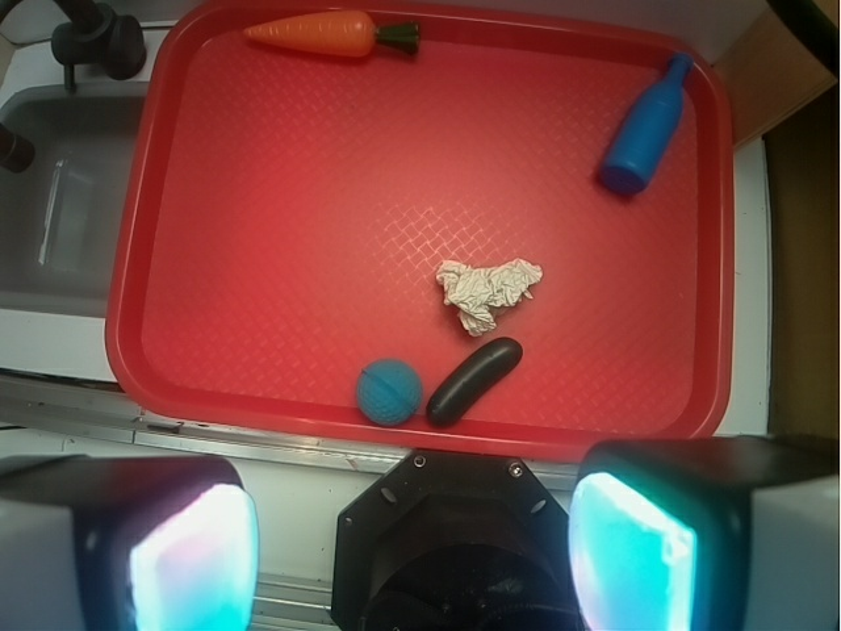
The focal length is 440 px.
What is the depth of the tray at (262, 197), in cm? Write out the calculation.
Actual size ≈ 42.3 cm
Edges: (126, 196), (732, 256)
Size in the image = √((732 − 126)² + (256 − 196)²) = 609 px
Depth = focal length × actual size / size in the image = 440 × 42.3 / 609 = 30.6 cm
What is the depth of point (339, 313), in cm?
29.9
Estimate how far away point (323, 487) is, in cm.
29.6
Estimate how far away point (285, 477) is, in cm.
29.7
